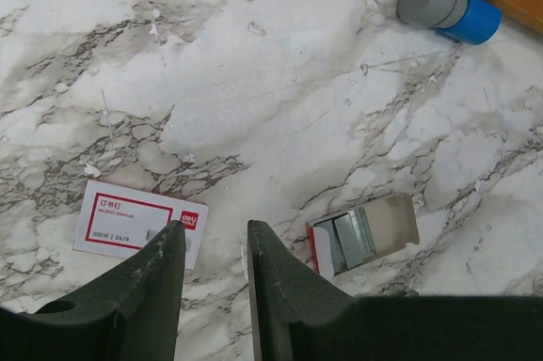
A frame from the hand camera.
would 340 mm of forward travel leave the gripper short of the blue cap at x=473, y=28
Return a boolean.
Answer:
false
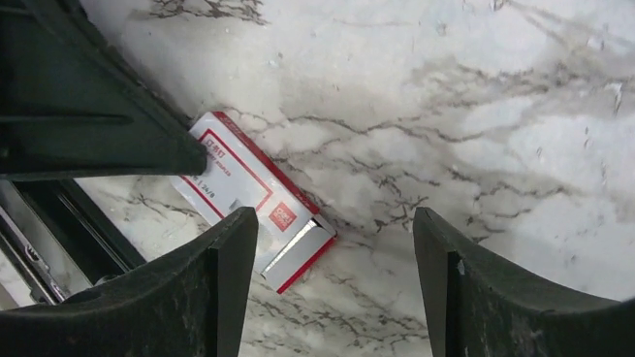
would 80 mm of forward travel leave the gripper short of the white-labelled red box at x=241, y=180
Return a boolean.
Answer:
false
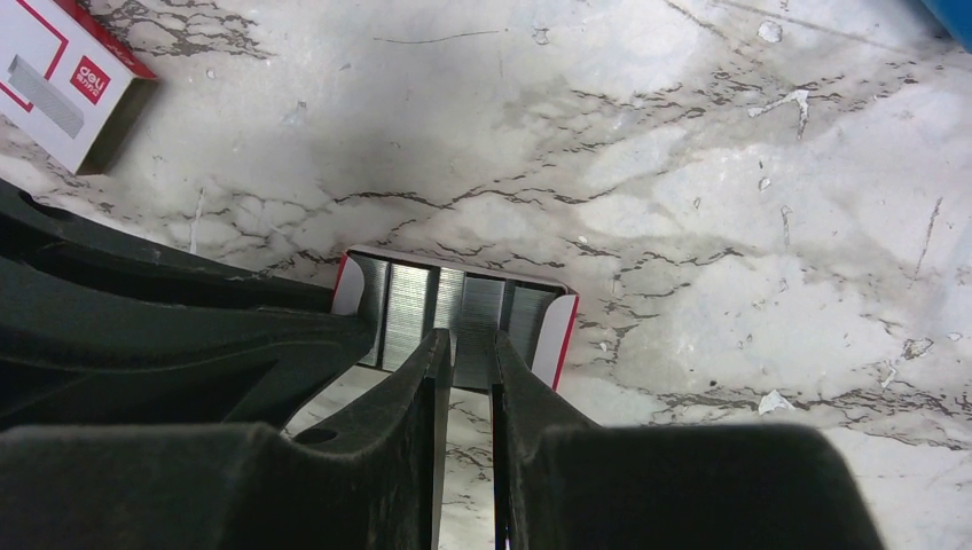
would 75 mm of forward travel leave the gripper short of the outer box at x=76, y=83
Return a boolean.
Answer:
false
